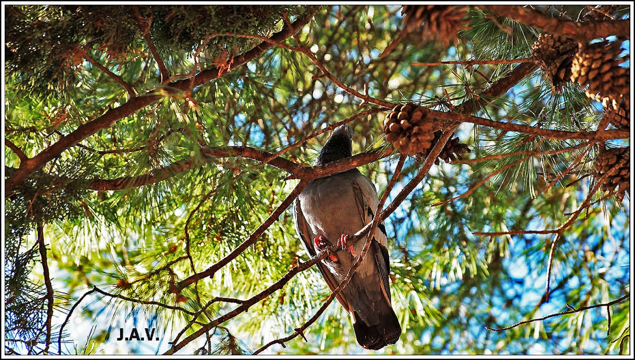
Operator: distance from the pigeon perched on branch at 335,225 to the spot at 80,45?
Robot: ~0.479 meters
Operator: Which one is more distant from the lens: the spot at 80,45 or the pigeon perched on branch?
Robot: Probably the pigeon perched on branch.
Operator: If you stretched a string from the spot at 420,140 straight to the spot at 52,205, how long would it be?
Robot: Approximately 0.382 meters.
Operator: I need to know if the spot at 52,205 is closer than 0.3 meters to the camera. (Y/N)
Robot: N
